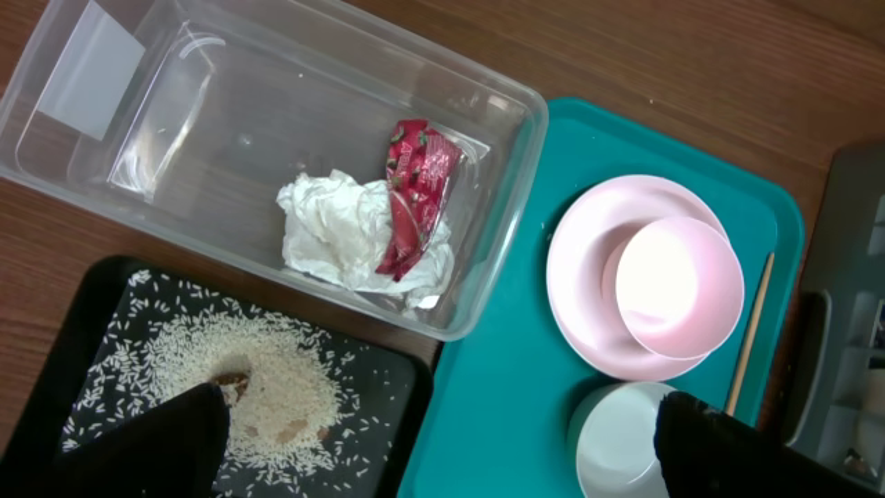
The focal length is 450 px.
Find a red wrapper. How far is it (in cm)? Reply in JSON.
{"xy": [422, 154], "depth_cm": 36.0}
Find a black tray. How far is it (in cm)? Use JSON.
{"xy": [105, 292], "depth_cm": 35.3}
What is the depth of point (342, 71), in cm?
38.4
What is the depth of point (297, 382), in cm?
36.8
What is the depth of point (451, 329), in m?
0.35
